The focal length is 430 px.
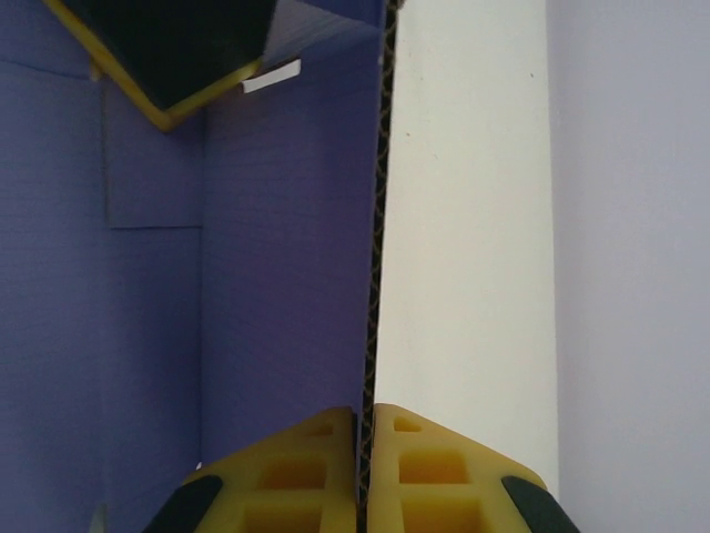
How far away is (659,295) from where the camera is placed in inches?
19.47

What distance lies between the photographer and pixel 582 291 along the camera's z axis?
21.51 inches

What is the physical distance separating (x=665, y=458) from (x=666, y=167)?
366 millimetres

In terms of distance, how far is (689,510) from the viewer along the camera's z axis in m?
0.548

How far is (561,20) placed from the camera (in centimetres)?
46.9

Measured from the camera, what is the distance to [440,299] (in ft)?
1.134

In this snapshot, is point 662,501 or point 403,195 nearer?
point 403,195

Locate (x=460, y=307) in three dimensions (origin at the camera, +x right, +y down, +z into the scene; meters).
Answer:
(0.089, 0.035, 0.373)

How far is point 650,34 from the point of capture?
430 mm

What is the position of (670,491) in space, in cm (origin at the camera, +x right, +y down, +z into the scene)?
(40.5, 29.1, 55.5)

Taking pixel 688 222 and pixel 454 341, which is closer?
pixel 454 341

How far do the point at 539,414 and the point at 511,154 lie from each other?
1.108 ft

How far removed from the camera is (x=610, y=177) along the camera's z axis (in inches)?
19.23

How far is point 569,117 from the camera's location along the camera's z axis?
1.622 ft

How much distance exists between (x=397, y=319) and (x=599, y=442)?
0.471 metres

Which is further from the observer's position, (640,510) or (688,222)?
(640,510)

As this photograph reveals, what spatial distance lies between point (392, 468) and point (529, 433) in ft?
1.765

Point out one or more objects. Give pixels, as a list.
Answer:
- paper box (277, 278)
